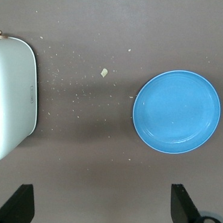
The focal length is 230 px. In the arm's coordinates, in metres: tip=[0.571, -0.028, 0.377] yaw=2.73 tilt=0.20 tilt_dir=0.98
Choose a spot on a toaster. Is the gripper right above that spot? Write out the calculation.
Toaster: at (2, 105)
Where the gripper would land: (119, 81)
Error right in the picture ≈ -0.192 m
Error up in the picture ≈ -0.006 m
Picture right, in the arm's axes = (cos(yaw), sin(yaw)) = (cos(2.73), sin(2.73)) = (-0.916, 0.400)
Picture up, in the arm's axes = (-sin(yaw), cos(yaw)) = (-0.400, -0.916)
Move = error right * picture right + error up * picture up = -0.192 * (-0.916, 0.400) + (-0.006) * (-0.400, -0.916) = (0.178, -0.071) m
New position = tip + move = (0.571, -0.028) + (0.178, -0.071) = (0.749, -0.099) m
Length of the move = sqrt(0.178^2 + (-0.071)^2) = 0.192 m
Lined up (within 0.02 m)? 0.192 >= 0.02, so no
